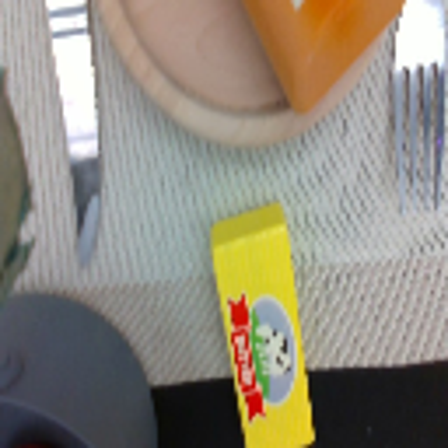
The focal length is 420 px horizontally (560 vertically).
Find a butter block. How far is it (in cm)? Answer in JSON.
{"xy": [253, 274], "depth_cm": 18.8}
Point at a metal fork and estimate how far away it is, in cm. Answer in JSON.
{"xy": [421, 36], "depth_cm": 17.6}
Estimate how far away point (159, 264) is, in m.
0.21
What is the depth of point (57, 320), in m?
0.19
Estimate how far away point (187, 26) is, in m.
0.17
